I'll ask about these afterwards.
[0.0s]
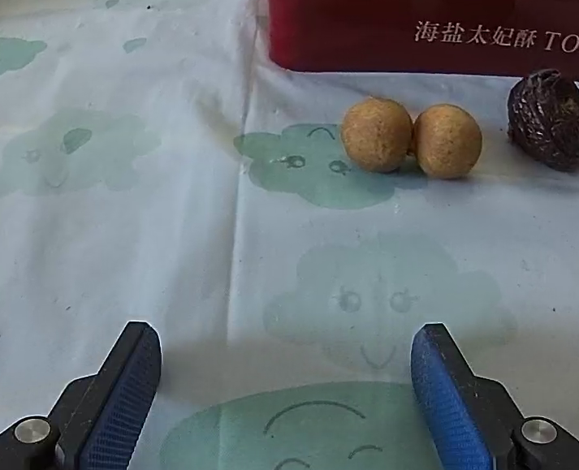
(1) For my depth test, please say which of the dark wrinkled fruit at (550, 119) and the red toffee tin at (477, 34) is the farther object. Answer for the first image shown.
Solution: The red toffee tin.
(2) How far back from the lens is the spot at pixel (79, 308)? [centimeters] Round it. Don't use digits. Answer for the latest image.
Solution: Thirteen centimetres.
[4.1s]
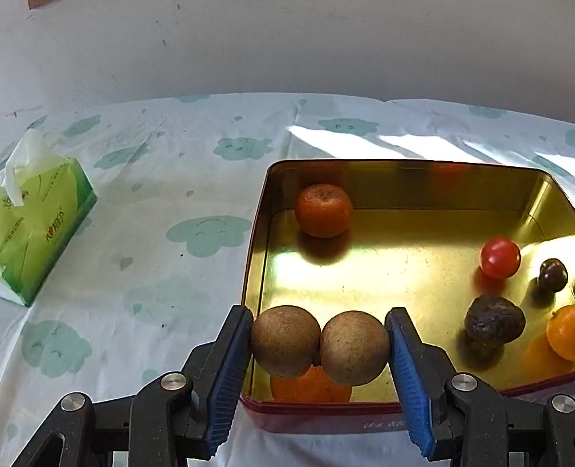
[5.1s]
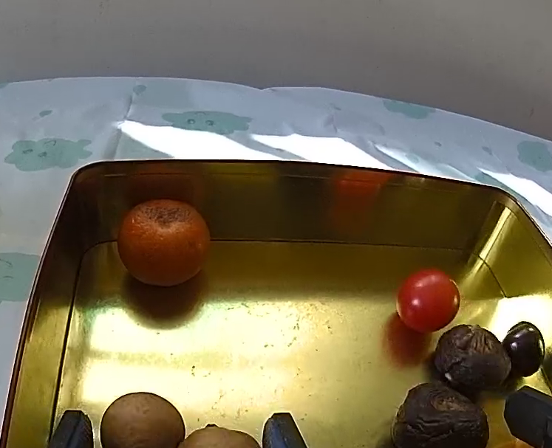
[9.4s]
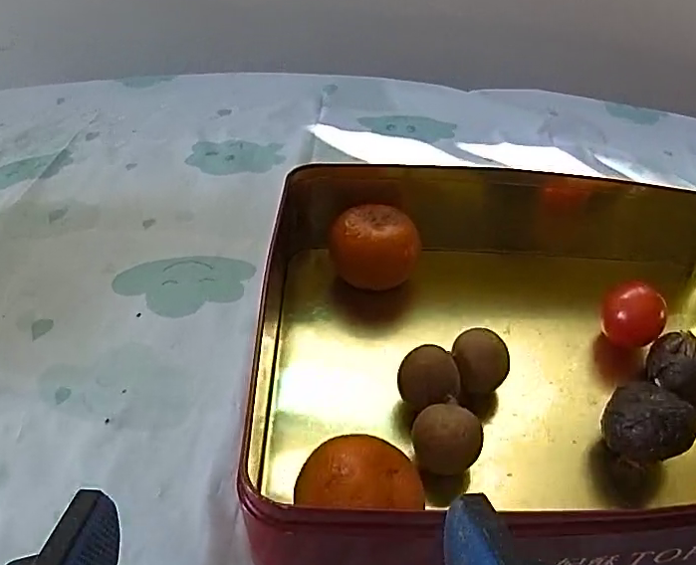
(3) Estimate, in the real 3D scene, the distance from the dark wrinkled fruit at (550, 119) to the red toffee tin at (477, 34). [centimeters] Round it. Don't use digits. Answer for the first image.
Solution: Six centimetres.
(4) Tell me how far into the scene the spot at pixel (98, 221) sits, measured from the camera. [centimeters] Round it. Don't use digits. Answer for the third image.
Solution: Twenty-one centimetres.
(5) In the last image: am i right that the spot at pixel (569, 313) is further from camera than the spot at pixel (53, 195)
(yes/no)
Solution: No.
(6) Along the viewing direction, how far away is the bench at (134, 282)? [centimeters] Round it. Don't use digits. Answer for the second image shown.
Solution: Twenty-four centimetres.
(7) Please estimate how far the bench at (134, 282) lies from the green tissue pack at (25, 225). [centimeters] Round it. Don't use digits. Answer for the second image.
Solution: Eleven centimetres.
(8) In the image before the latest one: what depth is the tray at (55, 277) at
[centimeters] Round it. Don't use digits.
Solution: Sixteen centimetres.
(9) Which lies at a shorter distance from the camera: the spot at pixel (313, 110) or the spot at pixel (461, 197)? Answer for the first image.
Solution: The spot at pixel (461, 197).
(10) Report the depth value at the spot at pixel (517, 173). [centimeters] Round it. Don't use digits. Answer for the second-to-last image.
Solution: Thirty-nine centimetres.
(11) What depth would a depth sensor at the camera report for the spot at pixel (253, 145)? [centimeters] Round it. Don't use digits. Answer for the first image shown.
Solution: Seventeen centimetres.
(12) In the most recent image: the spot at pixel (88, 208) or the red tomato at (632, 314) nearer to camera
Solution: The red tomato at (632, 314).
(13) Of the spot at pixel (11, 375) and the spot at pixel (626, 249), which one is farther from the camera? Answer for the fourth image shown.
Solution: The spot at pixel (626, 249).
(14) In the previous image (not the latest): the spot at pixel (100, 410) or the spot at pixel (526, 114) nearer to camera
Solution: The spot at pixel (100, 410).
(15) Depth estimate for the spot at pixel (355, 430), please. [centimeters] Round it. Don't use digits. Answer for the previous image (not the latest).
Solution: Sixteen centimetres.
